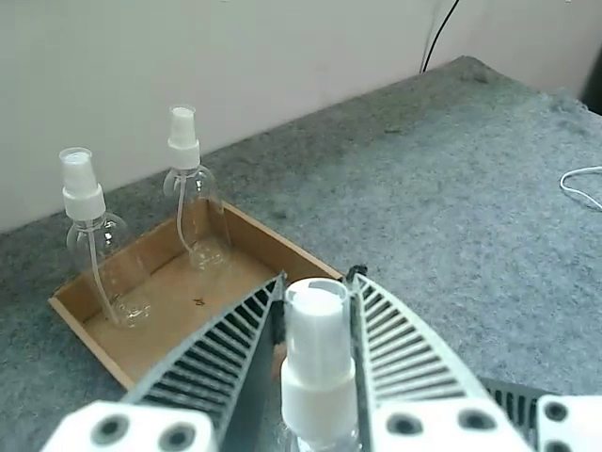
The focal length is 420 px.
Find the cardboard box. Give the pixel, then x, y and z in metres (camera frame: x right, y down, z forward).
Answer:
(267, 253), at (-0.029, 0.026, 0.371)

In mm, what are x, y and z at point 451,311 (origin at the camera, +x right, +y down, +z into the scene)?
(124, 71, 351)

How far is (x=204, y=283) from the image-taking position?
1.216 feet

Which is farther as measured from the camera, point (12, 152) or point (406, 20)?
point (406, 20)

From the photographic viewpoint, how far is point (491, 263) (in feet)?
1.28

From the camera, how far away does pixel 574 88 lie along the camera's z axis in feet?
3.33

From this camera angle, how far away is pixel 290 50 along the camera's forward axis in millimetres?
495

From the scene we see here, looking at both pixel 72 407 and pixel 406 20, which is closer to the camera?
pixel 72 407

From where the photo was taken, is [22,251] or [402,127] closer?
[22,251]

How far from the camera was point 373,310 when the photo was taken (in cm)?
11.4

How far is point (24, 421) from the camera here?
0.29 meters

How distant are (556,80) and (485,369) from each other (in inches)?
34.14

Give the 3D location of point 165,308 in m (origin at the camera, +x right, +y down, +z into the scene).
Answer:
(-0.112, 0.069, 0.352)

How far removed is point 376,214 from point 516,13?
0.52 metres

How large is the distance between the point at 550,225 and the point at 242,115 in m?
0.35

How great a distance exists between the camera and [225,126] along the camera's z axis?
49.5 centimetres

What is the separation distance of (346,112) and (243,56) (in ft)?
0.63

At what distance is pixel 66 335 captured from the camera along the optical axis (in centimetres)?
33.6
